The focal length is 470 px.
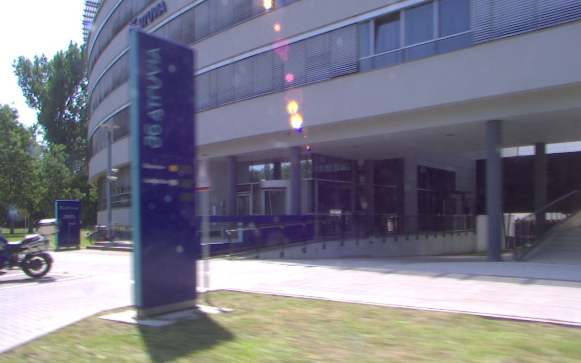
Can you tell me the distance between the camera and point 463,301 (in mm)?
6976

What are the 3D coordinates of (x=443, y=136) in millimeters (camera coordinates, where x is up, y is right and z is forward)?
(1600, 5638, 17031)

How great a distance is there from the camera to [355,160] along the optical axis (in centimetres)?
2413

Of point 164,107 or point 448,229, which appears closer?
point 164,107

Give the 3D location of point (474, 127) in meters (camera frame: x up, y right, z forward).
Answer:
(1.74, 6.20, 15.52)

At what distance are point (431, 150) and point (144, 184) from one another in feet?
53.5

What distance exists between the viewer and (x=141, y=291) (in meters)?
6.43

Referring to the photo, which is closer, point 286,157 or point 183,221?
point 183,221

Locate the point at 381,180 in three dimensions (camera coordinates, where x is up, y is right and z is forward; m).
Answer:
(0.07, 5.48, 27.74)

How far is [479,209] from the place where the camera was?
33.1 metres

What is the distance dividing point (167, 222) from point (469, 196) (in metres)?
29.4

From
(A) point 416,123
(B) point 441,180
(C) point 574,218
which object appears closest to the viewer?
(A) point 416,123

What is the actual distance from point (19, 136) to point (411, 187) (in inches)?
1461

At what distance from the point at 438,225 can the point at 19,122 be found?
120ft

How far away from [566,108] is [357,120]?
6697mm

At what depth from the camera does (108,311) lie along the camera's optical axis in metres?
7.20

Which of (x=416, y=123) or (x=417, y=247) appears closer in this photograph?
(x=416, y=123)

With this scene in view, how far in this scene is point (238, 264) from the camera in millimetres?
12954

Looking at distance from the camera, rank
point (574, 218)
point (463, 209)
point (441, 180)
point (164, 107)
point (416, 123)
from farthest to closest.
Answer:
1. point (441, 180)
2. point (463, 209)
3. point (574, 218)
4. point (416, 123)
5. point (164, 107)

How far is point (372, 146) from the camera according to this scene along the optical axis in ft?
64.2

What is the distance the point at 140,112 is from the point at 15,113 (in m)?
42.0

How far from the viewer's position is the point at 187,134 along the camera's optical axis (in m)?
7.19

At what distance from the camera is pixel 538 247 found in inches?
585
